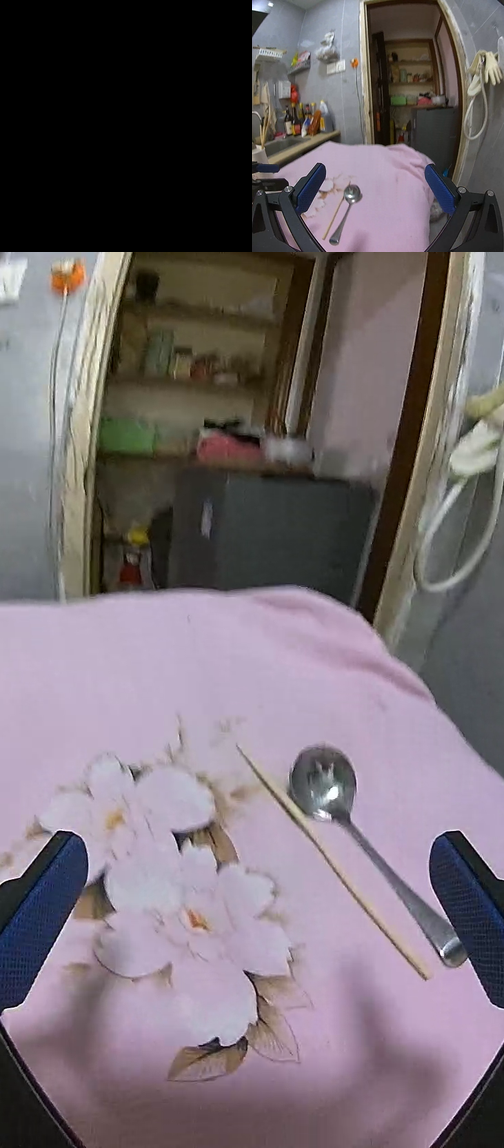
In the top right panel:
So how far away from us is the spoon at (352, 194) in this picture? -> 8.9 inches.
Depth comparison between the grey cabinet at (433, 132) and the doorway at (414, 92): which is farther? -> The doorway.
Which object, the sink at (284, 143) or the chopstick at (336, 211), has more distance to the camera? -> The sink.
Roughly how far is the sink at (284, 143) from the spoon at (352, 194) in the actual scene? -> 33.8 inches.
